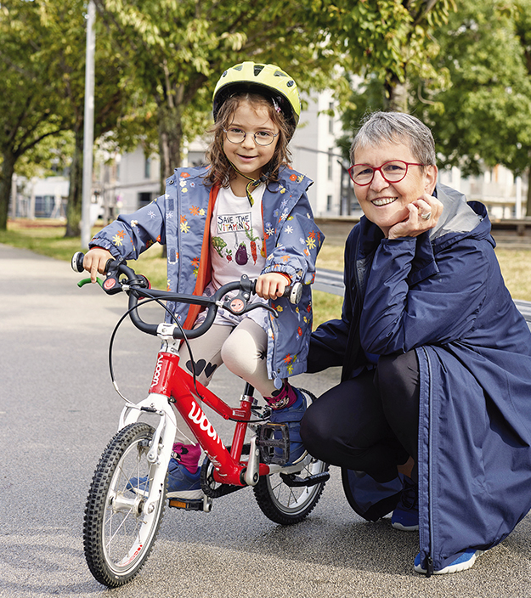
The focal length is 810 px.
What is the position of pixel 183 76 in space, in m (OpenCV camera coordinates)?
(-1.45, -3.92, 14.22)

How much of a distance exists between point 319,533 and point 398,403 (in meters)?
0.81

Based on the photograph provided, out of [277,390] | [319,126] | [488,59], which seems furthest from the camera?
[319,126]

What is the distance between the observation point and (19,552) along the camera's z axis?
9.66ft

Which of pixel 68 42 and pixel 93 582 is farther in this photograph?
pixel 68 42

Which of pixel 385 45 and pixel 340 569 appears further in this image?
pixel 385 45

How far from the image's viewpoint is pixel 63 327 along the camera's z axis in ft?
26.3

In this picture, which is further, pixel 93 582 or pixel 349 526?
pixel 349 526

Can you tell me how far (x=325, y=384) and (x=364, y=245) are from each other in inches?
116

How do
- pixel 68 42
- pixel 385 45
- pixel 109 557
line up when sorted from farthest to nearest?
1. pixel 68 42
2. pixel 385 45
3. pixel 109 557

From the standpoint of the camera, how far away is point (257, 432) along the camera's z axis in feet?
9.88

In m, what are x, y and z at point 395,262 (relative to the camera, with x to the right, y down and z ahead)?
(0.44, -0.12, 2.74)

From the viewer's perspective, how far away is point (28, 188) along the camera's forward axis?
218ft

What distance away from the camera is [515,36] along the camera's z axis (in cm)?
2618

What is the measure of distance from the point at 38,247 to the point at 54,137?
13882mm

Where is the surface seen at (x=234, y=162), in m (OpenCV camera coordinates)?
(-0.11, -0.50, 2.95)

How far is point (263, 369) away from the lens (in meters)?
2.85

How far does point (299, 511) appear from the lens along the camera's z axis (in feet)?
11.0

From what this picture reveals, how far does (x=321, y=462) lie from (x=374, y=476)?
37cm

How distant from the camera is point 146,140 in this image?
27173 millimetres

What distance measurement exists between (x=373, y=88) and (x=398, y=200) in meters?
26.9

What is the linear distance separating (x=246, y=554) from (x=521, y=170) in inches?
1086

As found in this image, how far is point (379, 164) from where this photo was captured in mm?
2827
